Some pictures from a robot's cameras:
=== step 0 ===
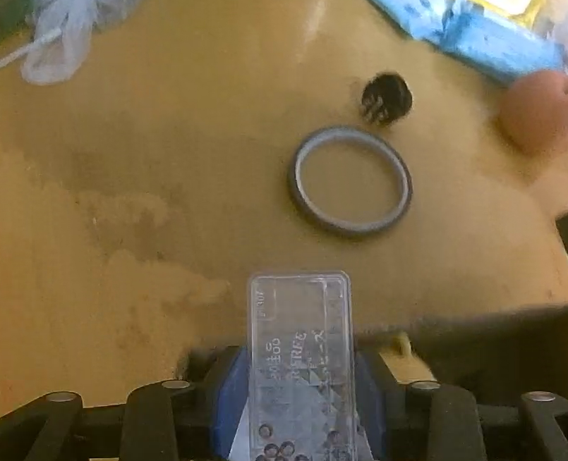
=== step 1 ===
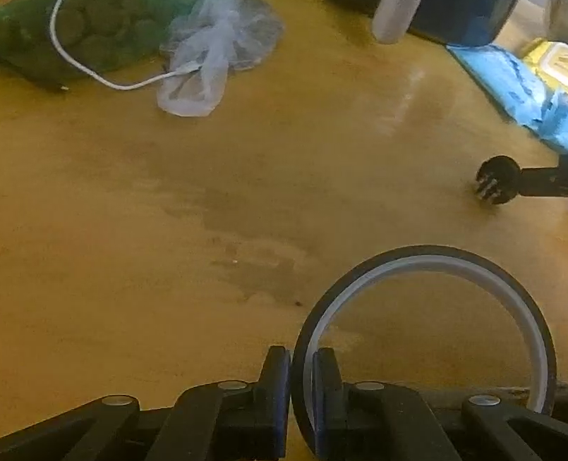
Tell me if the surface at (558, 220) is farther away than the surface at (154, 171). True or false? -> True
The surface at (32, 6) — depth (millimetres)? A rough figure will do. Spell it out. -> Three hundred fifty-two millimetres
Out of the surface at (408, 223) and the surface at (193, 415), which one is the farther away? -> The surface at (408, 223)
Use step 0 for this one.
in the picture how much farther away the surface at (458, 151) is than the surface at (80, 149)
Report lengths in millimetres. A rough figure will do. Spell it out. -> Seventy millimetres
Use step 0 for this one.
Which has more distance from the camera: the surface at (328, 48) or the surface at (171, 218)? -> The surface at (328, 48)
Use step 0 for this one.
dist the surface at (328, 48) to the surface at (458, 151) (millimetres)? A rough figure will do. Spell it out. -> One hundred forty millimetres
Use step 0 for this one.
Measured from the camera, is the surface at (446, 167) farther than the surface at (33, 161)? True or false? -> True
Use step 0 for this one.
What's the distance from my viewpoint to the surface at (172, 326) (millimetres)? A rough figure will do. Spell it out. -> Two hundred ninety-one millimetres
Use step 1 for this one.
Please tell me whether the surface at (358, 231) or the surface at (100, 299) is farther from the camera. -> The surface at (358, 231)
